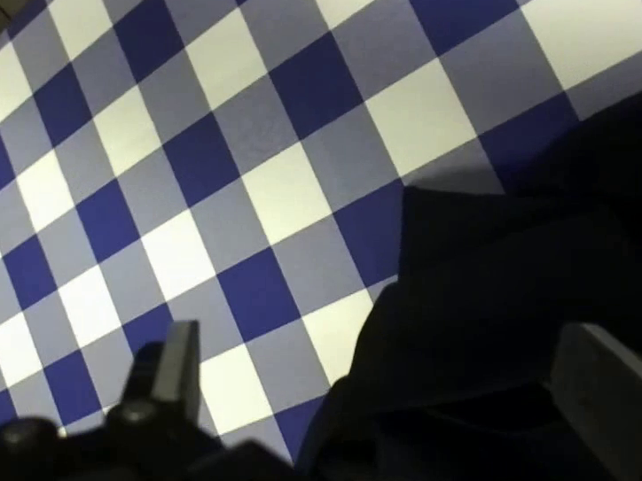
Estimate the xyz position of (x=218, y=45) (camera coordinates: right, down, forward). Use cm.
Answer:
(-5.9, -11.1, 37.2)

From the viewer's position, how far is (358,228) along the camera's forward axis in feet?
1.122

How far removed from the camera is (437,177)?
325mm

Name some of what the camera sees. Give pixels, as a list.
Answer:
- dark cloth (483, 306)

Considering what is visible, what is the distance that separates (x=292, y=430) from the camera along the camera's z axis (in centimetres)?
36.3

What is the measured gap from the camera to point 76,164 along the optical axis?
0.419 meters

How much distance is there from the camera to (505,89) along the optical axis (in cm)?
31.1

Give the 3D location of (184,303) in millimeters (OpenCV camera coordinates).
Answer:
(-83, 38, 389)

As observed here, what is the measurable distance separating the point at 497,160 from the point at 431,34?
0.069 m

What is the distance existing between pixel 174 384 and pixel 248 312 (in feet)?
0.818

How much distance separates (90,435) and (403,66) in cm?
26.2

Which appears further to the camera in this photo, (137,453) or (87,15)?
(87,15)

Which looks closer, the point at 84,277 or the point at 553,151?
the point at 553,151

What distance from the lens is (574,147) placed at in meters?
0.285

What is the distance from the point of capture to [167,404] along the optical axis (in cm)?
11.5

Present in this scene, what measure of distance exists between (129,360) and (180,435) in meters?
0.322

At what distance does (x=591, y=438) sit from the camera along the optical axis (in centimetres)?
14.9

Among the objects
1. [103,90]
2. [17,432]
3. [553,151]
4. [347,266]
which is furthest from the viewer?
[103,90]
